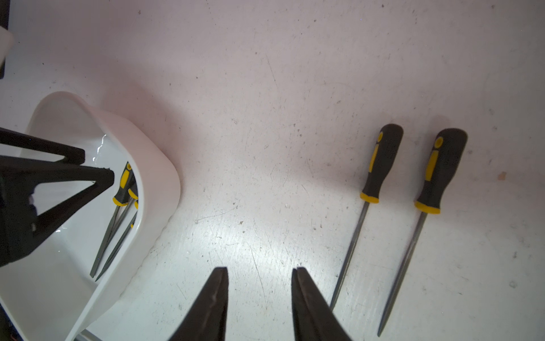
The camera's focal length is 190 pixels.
Prompt: I want to know the distance between the gripper fingertips and the black-and-yellow handle at pixel (449, 145).
Response: 16.0 centimetres

